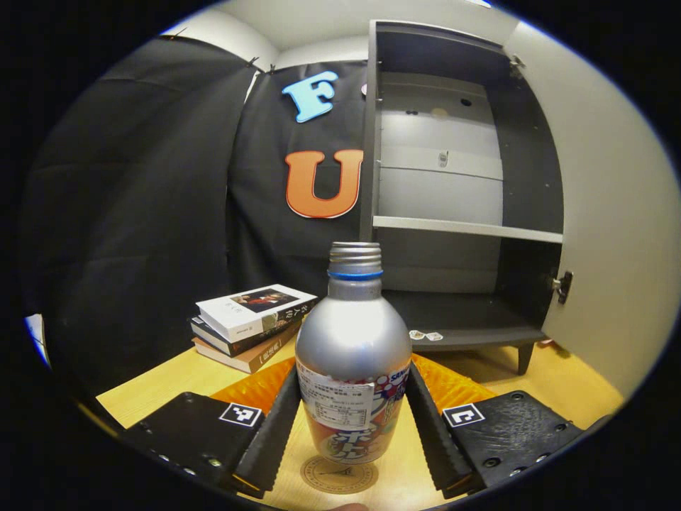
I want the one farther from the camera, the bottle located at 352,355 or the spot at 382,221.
the spot at 382,221
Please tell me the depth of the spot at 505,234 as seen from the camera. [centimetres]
25.4 centimetres
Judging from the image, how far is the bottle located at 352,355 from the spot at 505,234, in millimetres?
290 millimetres
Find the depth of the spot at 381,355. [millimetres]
89 millimetres
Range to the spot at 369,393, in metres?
0.085 metres
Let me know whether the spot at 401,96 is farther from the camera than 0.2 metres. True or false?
true
